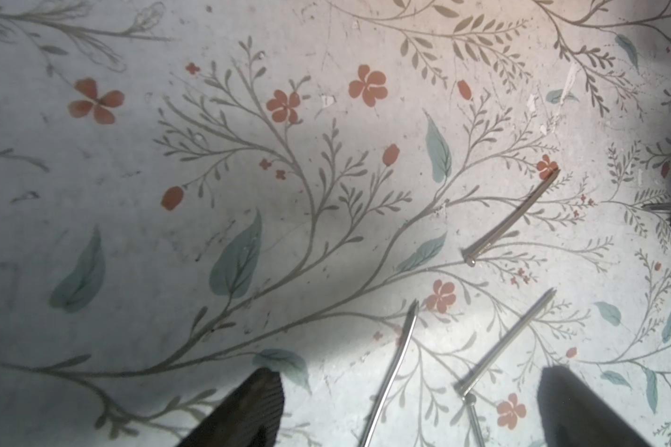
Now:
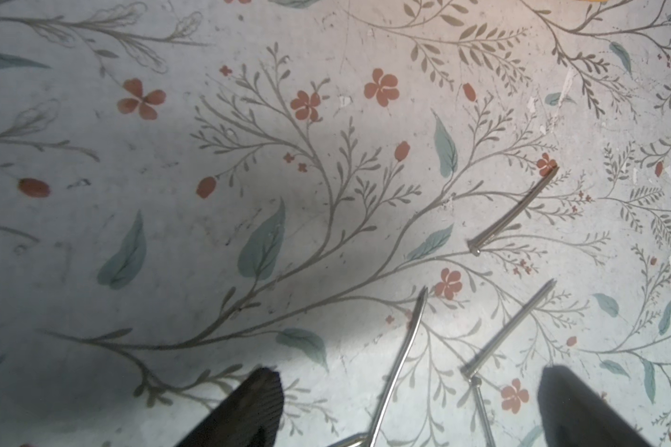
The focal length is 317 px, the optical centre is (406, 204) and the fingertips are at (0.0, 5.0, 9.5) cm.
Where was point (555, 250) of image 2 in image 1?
[555, 258]
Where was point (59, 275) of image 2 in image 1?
[5, 299]
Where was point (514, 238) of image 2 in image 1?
[511, 246]
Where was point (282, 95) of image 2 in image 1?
[257, 95]
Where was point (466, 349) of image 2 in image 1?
[460, 364]
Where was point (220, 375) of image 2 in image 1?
[191, 402]
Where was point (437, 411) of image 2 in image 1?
[429, 430]
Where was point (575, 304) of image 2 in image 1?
[576, 314]
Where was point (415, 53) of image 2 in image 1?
[405, 47]
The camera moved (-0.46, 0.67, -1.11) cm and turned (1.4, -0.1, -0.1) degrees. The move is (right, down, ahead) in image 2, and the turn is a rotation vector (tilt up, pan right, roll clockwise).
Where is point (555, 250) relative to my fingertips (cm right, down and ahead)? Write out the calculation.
In image 1: (555, 258)
Lens distortion: small
Without the rotation = (555, 258) rotated by (-1.4, 0.1, 0.1) degrees = (556, 266)
Shift in y = 266 - 250 = 16 px
Pixels from centre = 266 - 204 = 62 px
Depth = (focal length * move down - pixels from centre * move ahead) / shift = (317 * 0.67 - 62 * (-1.11)) / 16 = (212.39 - (-68.82)) / 16 = 281.21 / 16 = 17.6 cm
Right of the camera ≈ 8.3 cm
Down from the camera ≈ 2.4 cm
From the fingertips = (right, down, depth) - fingertips = (8.3, 2.4, 17.6) - (0.0, 5.0, 9.5) = (8.3, -2.6, 8.1) cm
Is that point where the fingertips would close? no
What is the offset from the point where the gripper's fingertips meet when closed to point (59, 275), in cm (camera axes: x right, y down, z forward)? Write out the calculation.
In image 1: (5, 299)
Lens distortion: small
Without the rotation = (5, 299) rotated by (-1.4, 0.1, 0.1) degrees = (3, 307)
Shift in x = 3 - 59 = -56 px
Pixels from centre = 3 - 406 = -403 px
Depth = (focal length * move right - pixels from centre * move ahead) / shift = (317 * (-0.46) - (-403) * (-1.11)) / (-56) = (-145.82 - 447.33) / (-56) = -593.15 / (-56) = 10.6 cm
Right of the camera ≈ -11.7 cm
Down from the camera ≈ 2.2 cm
From the fingertips = (right, down, depth) - fingertips = (-11.7, 2.2, 10.6) - (0.0, 5.0, 9.5) = (-11.7, -2.8, 1.1) cm
Is that point where the fingertips would close? no
